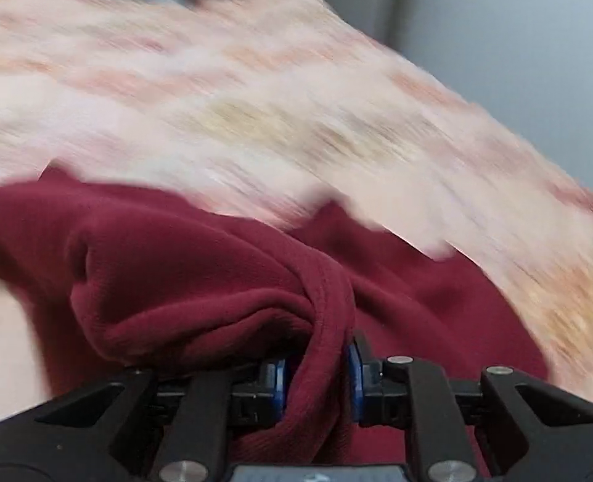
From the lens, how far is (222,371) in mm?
101

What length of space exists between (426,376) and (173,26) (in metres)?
1.17

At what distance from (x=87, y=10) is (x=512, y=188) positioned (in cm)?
130.6

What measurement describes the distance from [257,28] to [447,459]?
1.17 m

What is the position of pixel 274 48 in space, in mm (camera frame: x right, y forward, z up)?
(-48, 886, 397)

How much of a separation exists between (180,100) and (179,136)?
12.6 centimetres

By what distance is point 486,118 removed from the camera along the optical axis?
2.253ft

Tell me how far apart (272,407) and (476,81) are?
2.20 meters

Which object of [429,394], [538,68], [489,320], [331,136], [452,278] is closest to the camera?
[429,394]

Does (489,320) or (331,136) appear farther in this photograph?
(331,136)

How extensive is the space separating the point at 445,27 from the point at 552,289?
2.13 meters

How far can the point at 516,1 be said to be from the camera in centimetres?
162.7

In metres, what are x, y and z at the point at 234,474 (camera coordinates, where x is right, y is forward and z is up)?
(-0.010, 0.062, -0.035)

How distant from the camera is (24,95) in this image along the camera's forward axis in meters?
0.59

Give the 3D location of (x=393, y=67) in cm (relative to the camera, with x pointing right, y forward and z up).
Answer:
(18.6, 82.5, 33.5)

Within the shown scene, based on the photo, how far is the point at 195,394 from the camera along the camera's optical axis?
89mm

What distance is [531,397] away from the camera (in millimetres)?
84

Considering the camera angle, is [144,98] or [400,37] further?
[400,37]

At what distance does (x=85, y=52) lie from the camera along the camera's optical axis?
0.82 metres

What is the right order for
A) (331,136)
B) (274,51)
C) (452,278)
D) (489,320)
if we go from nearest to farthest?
(489,320) < (452,278) < (331,136) < (274,51)

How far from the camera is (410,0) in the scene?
7.573 feet

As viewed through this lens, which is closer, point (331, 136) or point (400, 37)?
point (331, 136)

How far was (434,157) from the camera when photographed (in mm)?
539
